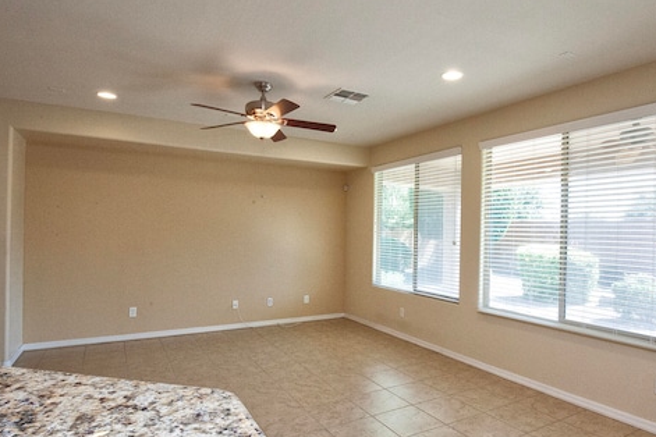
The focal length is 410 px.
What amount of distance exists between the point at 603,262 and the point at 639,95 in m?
1.33

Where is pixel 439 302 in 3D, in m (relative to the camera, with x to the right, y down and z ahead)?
(1.36, 1.02, 4.85)

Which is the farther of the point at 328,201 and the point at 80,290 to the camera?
the point at 328,201

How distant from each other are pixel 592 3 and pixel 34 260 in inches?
237

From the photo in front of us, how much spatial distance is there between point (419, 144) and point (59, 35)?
3.81 m

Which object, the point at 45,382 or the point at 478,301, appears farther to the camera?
the point at 478,301

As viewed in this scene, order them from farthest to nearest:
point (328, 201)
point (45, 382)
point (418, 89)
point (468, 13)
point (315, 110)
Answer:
point (328, 201) > point (315, 110) > point (418, 89) > point (468, 13) > point (45, 382)

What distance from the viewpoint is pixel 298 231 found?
6.61m

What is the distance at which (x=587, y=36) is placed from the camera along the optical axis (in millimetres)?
2597

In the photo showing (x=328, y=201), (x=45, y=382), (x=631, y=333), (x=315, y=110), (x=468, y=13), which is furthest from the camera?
(x=328, y=201)

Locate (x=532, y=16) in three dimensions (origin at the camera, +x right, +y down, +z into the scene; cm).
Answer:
(124, -122, 240)

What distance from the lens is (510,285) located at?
399 centimetres

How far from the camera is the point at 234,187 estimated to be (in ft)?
20.2

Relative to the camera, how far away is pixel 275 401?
3.54 meters

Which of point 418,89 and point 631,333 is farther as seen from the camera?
point 418,89

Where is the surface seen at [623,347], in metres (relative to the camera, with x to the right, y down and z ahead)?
(2.31, 1.01, 2.99)

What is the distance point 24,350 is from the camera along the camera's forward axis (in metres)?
5.08

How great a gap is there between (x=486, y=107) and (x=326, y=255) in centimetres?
360

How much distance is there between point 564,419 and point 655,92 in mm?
2585

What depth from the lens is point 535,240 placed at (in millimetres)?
3737

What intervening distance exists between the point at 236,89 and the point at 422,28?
77.1 inches

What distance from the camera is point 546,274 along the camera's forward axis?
364 cm

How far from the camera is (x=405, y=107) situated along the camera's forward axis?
14.1 feet
